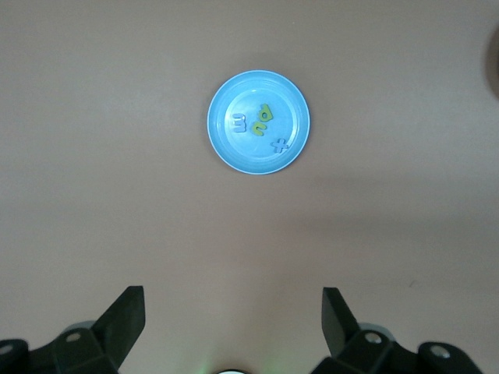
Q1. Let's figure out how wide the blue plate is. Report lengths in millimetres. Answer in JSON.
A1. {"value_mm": 200}

